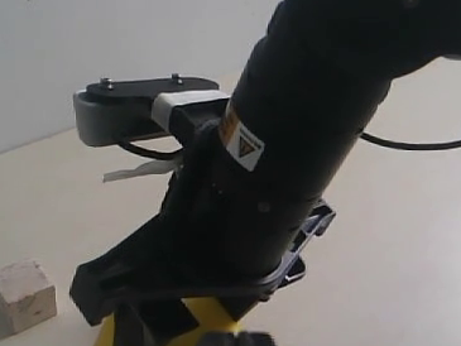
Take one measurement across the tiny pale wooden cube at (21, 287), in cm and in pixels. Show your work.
Real size ≈ 5.5 cm
Edges: (10, 265), (39, 323)
Apparent size = √((39 - 10)² + (323 - 265)²) = 65 px
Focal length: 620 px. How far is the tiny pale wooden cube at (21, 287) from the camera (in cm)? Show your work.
Depth = focal length · real size / apparent size = 620 · 5.5 / 65 = 52.5 cm
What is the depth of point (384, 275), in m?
0.62
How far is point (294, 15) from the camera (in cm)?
23.8
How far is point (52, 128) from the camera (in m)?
0.72
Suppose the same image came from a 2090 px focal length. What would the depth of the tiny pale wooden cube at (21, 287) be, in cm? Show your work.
Depth = focal length · real size / apparent size = 2090 · 5.5 / 65 = 176.8 cm
